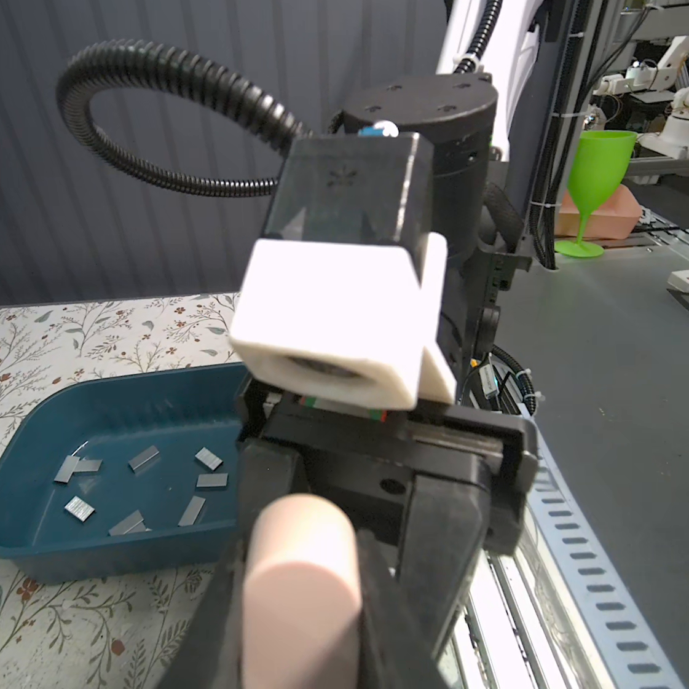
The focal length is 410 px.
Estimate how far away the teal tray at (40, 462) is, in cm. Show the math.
Actual size ≈ 17.0 cm
Opposite edges: (99, 379), (123, 573)
Size in the image = sqrt((123 - 99)^2 + (573 - 379)^2) = 195 px
Distance = focal length * actual size / size in the image = 410 * 17.0 / 195 = 35.7 cm
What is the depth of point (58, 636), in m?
0.29
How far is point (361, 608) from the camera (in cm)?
7.2
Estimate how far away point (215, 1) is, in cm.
51.9
